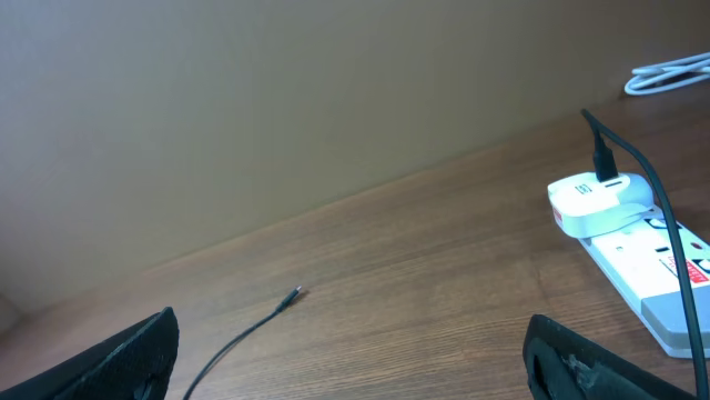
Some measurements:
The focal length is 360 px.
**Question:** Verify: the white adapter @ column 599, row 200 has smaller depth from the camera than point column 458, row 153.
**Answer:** yes

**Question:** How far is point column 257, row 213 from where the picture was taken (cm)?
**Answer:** 68.3

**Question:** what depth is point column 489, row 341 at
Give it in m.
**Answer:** 0.283

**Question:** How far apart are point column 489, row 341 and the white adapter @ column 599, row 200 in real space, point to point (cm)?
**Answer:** 14.3

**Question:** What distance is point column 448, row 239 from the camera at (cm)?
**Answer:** 41.7

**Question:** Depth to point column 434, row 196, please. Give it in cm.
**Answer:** 51.7

